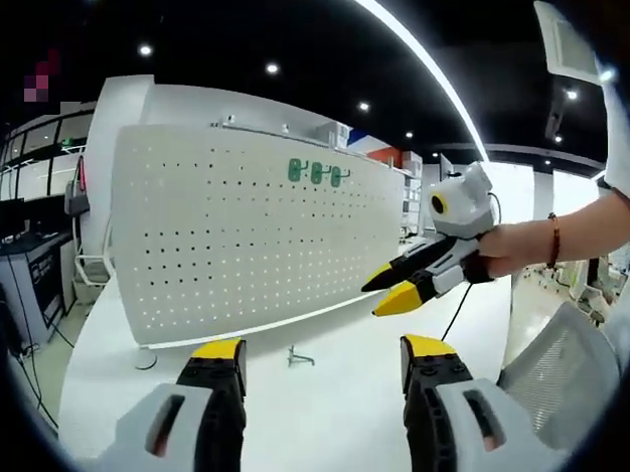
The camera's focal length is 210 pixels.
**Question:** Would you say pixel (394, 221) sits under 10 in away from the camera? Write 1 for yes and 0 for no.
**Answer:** 0

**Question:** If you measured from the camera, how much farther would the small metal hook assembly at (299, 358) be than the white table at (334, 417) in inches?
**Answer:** 5 in

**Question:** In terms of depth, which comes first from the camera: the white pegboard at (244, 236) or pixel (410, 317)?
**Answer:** the white pegboard at (244, 236)

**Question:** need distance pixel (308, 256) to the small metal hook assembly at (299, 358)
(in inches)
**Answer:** 8 in

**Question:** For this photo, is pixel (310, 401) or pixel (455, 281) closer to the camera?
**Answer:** pixel (455, 281)

